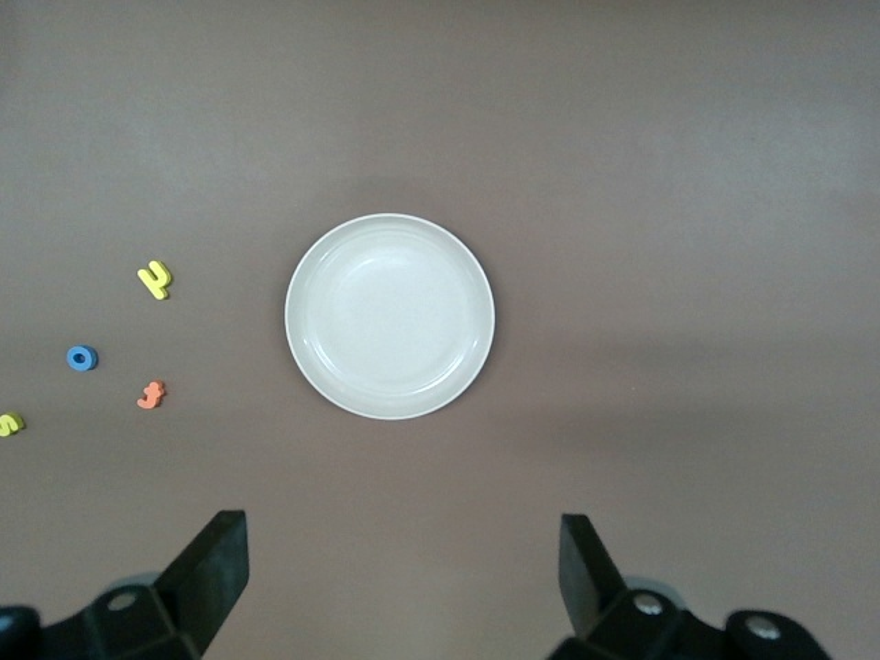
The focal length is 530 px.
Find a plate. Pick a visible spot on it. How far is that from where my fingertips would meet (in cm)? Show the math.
Where the fingertips would meet: pixel (408, 525), depth: about 16.4 cm
Plate: pixel (389, 308), depth: about 52.2 cm
Forward = object depth - fingertip depth = 52.2 - 16.4 = 35.8 cm
Right of the fingertips: about -4.2 cm
Down from the fingertips: about -8.3 cm
Total distance = sqrt(forward^2 + right^2 + down^2) = sqrt(35.8^2 + (-4.2)^2 + (-8.3)^2) = 37.0 cm
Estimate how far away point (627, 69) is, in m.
0.49
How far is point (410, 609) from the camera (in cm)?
59.2
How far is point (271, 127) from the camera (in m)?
0.49
